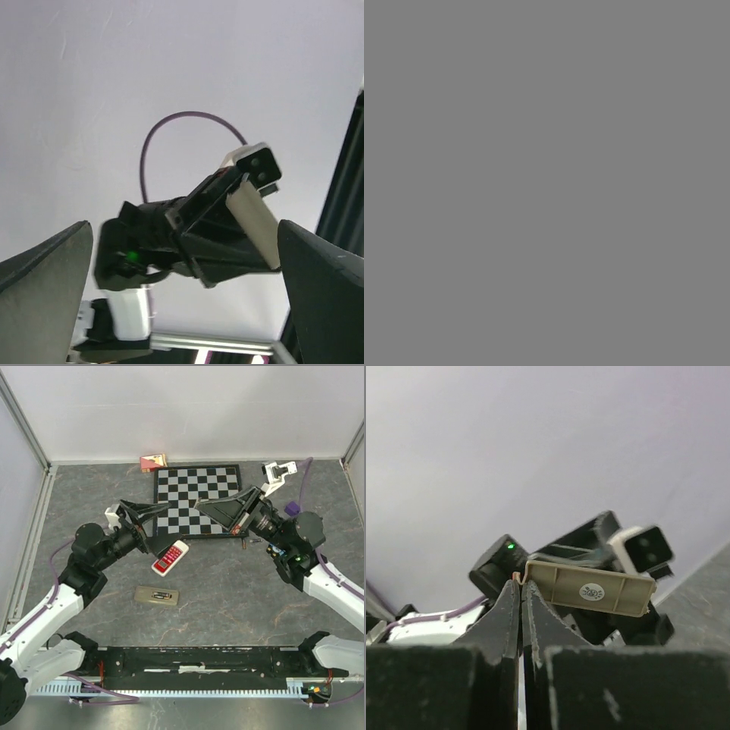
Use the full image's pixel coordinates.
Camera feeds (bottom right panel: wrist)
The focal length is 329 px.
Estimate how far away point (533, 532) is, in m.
0.778
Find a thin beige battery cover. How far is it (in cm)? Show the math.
Location: (588, 588)
Edge pixels: (523, 579), (650, 598)
Size in the image = √((650 − 523)² + (598 − 579)²) = 128 px
Physical size ≈ 5.6 cm
Distance from the camera = focal length × physical size ÷ size in the image = 329 × 5.6 ÷ 128 = 14.4 cm
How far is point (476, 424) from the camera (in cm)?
70.6
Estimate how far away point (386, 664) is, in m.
0.033
